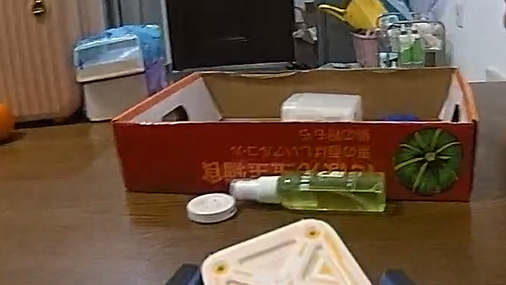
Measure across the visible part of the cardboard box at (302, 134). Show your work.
Physical size ≈ 32.6 cm
Endpoints: (114, 134), (476, 134)
Size in the image = 476 - 114 = 362 px
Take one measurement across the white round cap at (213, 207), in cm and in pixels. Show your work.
Physical size ≈ 4.2 cm
Endpoints: (187, 211), (237, 204)
Size in the image = sqrt((237 - 187)^2 + (211 - 204)^2) = 50 px
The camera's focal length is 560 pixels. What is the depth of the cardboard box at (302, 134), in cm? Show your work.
Distance from the camera = focal length * physical size / size in the image = 560 * 32.6 / 362 = 50.4 cm
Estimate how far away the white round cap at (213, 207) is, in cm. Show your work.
Distance from the camera = focal length * physical size / size in the image = 560 * 4.2 / 50 = 47.0 cm
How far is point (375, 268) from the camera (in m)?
0.379
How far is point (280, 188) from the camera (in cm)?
46.7
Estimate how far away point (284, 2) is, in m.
5.007
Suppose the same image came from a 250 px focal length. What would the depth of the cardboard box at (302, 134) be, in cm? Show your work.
Distance from the camera = focal length * physical size / size in the image = 250 * 32.6 / 362 = 22.5 cm
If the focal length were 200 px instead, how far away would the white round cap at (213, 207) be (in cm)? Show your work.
Distance from the camera = focal length * physical size / size in the image = 200 * 4.2 / 50 = 16.8 cm
